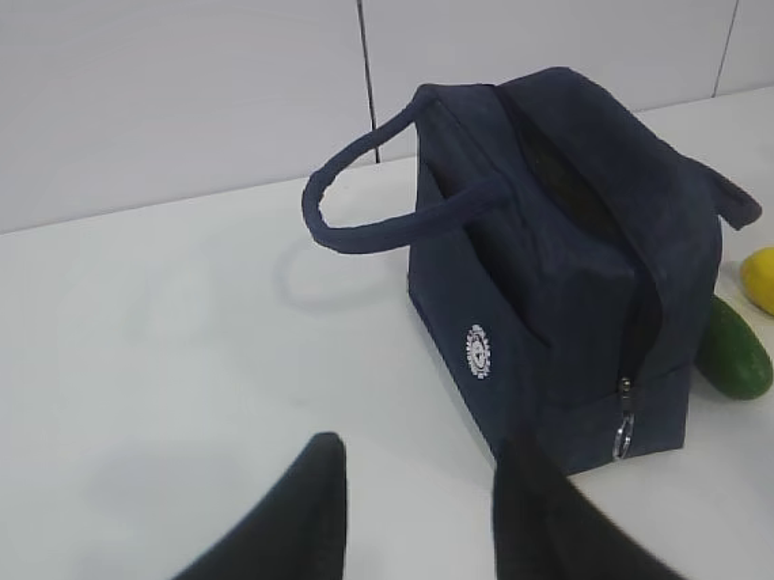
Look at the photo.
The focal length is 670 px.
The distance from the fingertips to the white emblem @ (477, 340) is 31.0 centimetres.
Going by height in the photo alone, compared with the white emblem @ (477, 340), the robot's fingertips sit lower.
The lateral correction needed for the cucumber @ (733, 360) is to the right.
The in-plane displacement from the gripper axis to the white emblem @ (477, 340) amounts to 4.1 centimetres to the right and 9.9 centimetres down.
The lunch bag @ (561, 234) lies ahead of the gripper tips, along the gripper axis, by 23.2 centimetres.
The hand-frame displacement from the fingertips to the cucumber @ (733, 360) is 22.2 centimetres to the right, 12.8 centimetres down and 32.4 centimetres forward.
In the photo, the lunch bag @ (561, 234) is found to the right of the gripper.
